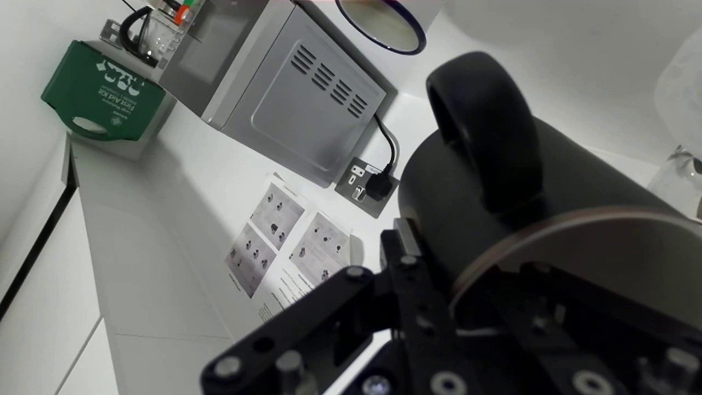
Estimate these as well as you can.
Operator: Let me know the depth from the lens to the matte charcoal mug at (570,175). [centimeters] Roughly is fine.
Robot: 13 cm.
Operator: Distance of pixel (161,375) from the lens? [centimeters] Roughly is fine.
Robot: 58 cm.
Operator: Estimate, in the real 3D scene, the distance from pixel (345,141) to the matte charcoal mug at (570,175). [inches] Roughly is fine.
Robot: 23 in.
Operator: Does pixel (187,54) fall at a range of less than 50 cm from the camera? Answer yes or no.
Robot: No.
